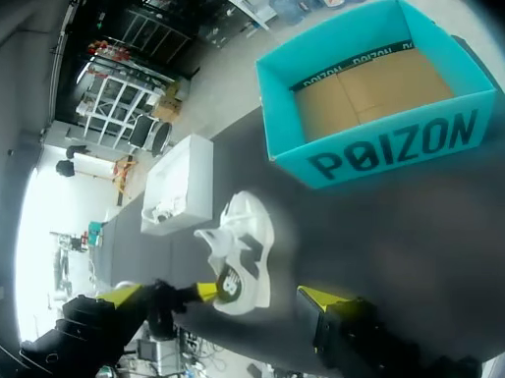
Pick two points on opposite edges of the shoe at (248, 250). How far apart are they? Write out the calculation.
Real span ≈ 14.5 cm
Edge pixels: (208, 262), (272, 244)
Apparent span = √((272 − 208)² + (262 − 244)²) = 66 px
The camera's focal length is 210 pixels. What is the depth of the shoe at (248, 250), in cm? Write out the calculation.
Distance = focal length × real span / apparent span = 210 × 14.5 / 66 = 46.1 cm
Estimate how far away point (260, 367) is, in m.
1.15
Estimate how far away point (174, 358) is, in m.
1.77
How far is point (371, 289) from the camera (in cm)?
27.6
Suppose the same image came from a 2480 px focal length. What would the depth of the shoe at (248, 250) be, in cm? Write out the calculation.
Distance = focal length × real span / apparent span = 2480 × 14.5 / 66 = 544.8 cm
